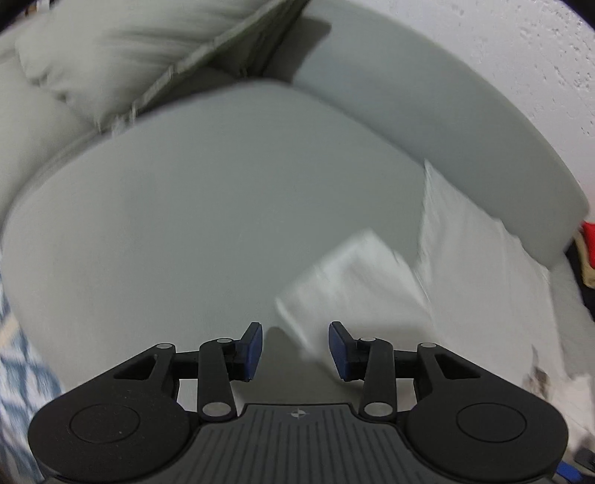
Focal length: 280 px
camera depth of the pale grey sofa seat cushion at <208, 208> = 24.1 centimeters
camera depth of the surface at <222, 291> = 20.4 centimeters
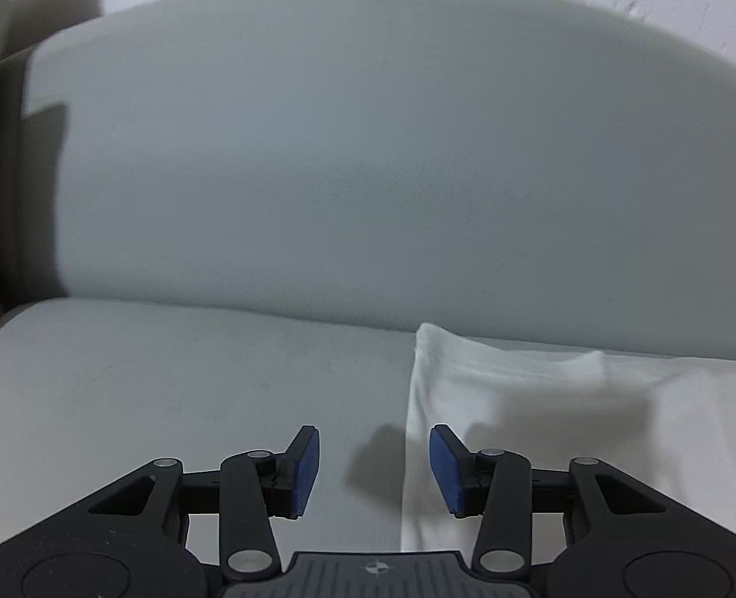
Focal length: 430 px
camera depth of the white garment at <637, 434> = 20.6 centimeters
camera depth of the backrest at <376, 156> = 27.4 centimeters
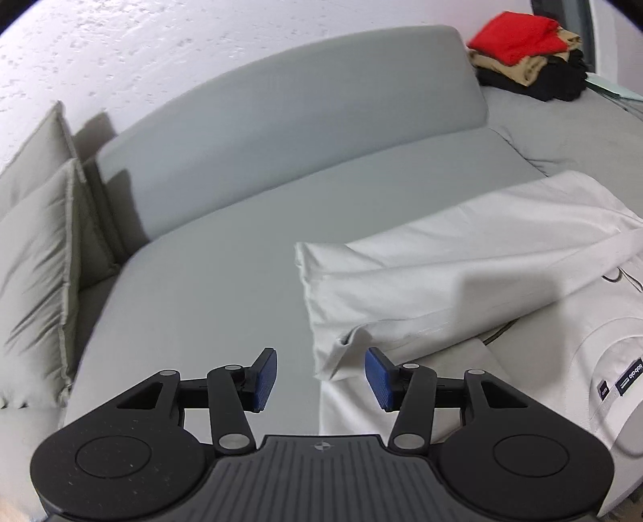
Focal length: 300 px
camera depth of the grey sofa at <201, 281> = 35.7 centimeters
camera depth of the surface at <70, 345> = 32.0 centimeters
